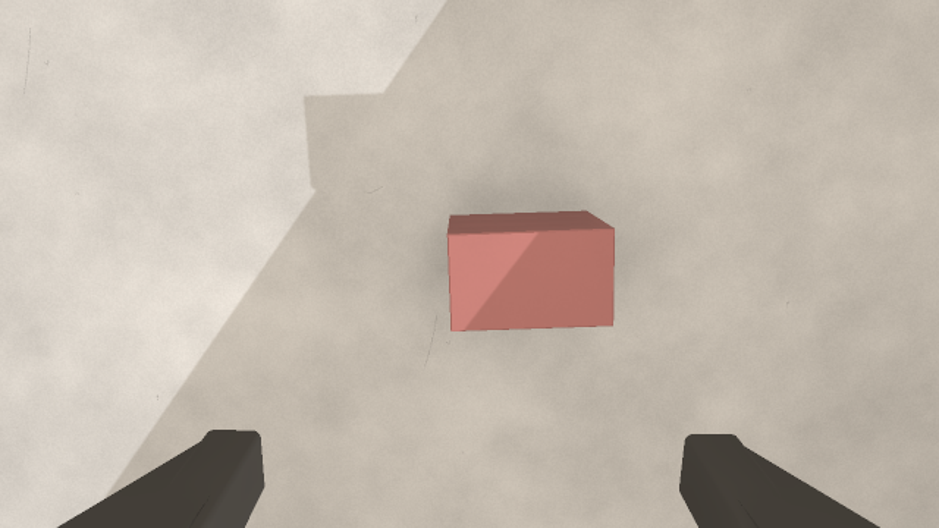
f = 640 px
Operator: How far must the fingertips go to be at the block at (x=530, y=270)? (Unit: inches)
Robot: 3.5 inches
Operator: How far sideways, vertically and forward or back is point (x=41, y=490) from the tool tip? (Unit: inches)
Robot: 6.8 inches to the left, 3.6 inches down, 4.9 inches forward
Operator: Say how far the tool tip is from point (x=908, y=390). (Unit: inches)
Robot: 8.7 inches
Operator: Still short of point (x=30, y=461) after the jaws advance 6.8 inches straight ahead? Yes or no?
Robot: no
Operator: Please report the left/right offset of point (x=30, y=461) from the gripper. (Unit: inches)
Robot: 6.9 inches to the left
